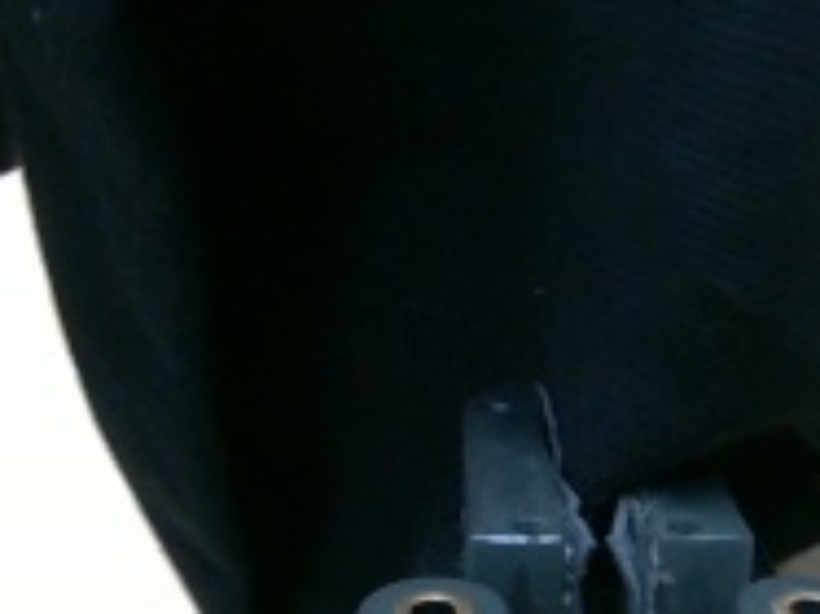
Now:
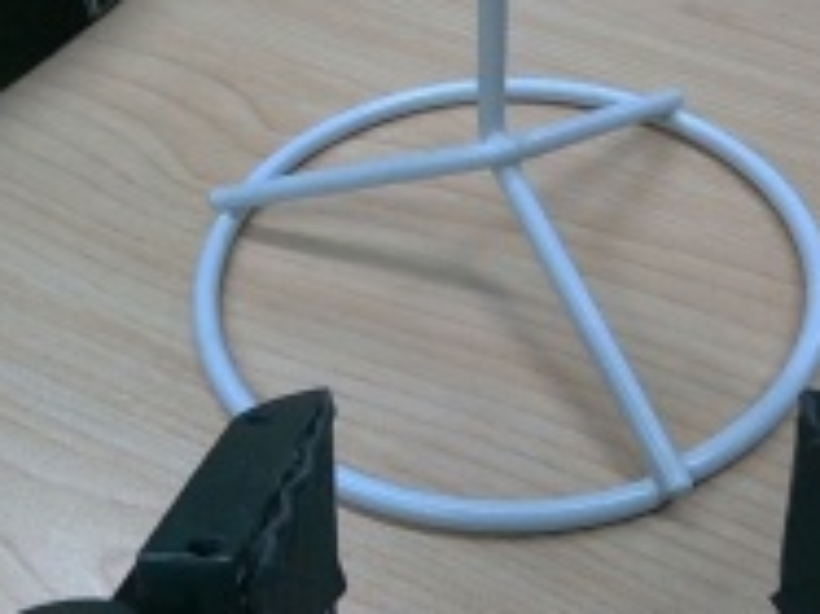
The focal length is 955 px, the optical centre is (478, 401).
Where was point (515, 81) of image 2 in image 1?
out of view
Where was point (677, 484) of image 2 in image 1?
out of view
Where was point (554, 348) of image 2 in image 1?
out of view
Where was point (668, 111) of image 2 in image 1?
out of view
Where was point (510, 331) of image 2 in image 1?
out of view
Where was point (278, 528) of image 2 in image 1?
on the gripper
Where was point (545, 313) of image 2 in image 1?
out of view
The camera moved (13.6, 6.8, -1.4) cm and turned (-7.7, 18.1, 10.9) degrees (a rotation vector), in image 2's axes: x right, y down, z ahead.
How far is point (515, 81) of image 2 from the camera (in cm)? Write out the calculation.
Same point in image 1: out of view, so can't triangulate
Depth ≈ 24.6 cm
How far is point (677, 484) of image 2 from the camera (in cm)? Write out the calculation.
Same point in image 1: out of view, so can't triangulate
Depth ≈ 16.3 cm
